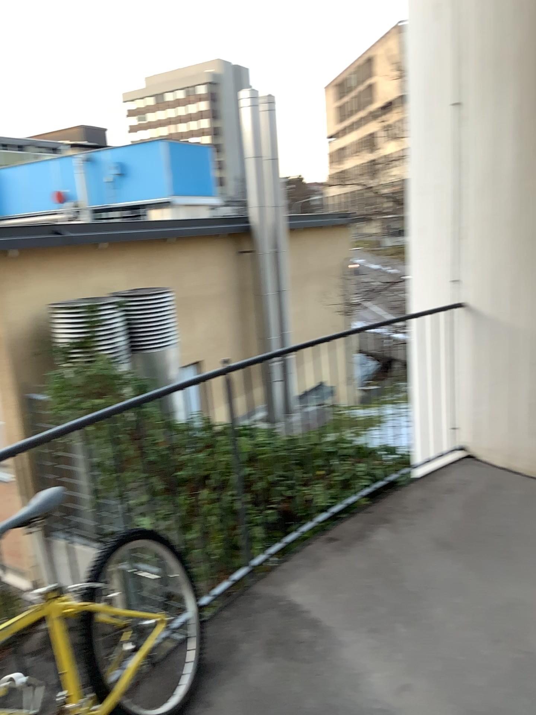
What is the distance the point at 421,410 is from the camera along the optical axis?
4.31 metres

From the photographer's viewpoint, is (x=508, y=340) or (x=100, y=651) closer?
(x=100, y=651)

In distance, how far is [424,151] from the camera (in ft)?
12.9

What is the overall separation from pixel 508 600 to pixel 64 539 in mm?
1800

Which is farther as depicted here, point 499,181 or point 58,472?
point 499,181

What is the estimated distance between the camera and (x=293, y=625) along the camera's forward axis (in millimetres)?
2398

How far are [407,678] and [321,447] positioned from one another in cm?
126

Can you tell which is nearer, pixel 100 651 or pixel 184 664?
pixel 100 651

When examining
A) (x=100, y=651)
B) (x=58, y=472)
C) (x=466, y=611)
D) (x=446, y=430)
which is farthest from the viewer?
(x=446, y=430)

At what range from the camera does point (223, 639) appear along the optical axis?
2342 millimetres

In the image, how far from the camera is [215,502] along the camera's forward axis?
2.56 meters

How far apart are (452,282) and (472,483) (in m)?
1.28

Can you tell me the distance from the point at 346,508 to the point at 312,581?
0.65 m

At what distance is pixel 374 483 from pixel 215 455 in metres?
1.24

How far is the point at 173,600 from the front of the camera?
7.19 feet

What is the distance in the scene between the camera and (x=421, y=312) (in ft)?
13.5

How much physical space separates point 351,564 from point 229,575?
586 millimetres

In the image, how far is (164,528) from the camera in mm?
2275

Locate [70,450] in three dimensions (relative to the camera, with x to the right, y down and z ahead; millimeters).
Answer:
(-655, 332, 1967)

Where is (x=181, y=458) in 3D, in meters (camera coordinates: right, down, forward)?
(-0.35, 0.44, 2.43)

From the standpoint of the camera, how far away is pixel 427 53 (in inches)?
152

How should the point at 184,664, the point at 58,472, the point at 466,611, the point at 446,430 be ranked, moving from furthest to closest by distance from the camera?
the point at 446,430
the point at 466,611
the point at 184,664
the point at 58,472

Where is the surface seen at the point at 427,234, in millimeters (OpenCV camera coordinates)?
(1082, -776, 3992)
